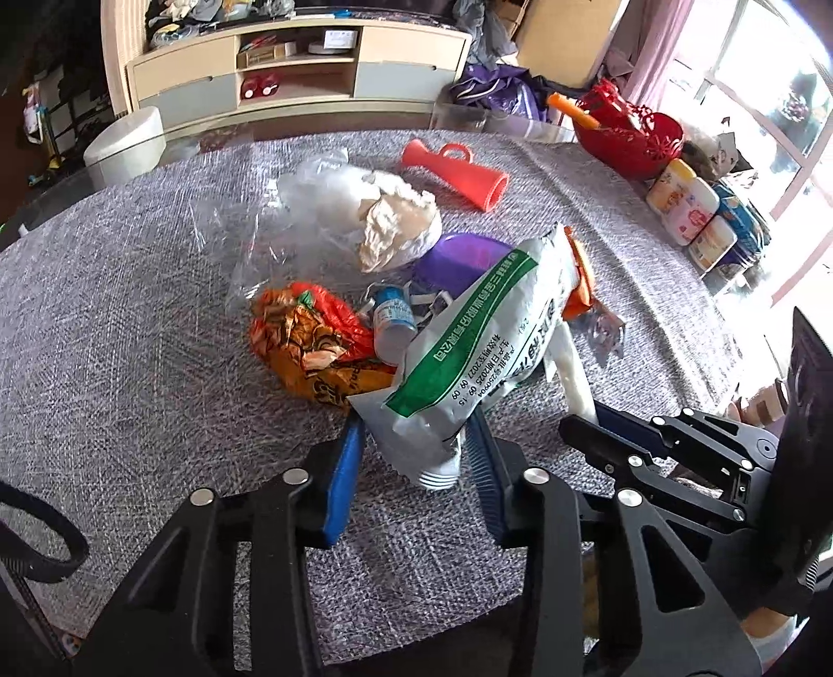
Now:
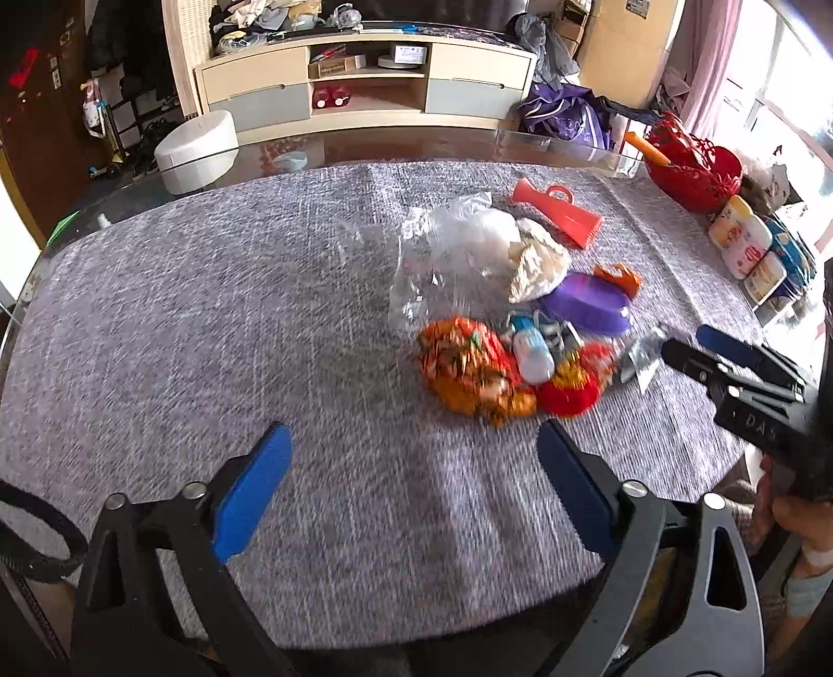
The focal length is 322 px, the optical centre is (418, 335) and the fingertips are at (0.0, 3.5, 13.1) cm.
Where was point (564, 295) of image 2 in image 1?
[440, 259]
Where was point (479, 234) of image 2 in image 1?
[326, 195]
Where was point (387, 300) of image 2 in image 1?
[230, 283]
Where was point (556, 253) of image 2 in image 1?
[417, 208]
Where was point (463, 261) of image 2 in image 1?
[312, 229]
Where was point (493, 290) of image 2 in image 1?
[349, 261]
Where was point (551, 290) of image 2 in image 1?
[421, 254]
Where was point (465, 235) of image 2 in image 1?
[313, 199]
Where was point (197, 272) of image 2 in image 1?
[79, 275]
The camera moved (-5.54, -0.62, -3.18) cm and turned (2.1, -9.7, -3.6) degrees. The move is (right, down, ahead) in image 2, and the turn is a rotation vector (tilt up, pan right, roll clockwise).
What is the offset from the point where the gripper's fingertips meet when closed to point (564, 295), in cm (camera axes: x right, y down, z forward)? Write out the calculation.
In image 1: (440, 259)
Lens distortion: too large to triangulate
Estimated depth ≈ 19.9 cm
Right of the camera ≈ 9.8 cm
Down from the camera ≈ -2.7 cm
From the fingertips = (right, down, depth) - fingertips = (9.8, -2.7, 19.9) - (0.0, 3.5, 13.1) = (9.8, -6.2, 6.8) cm
Between the fingers? no
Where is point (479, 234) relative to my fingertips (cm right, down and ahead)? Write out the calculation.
In image 1: (326, 195)
Lens distortion: too large to triangulate
Estimated depth ≈ 18.6 cm
Right of the camera ≈ 3.7 cm
Down from the camera ≈ -6.1 cm
From the fingertips = (right, down, depth) - fingertips = (3.7, -6.1, 18.6) - (0.0, 3.5, 13.1) = (3.7, -9.6, 5.5) cm
Between the fingers? no
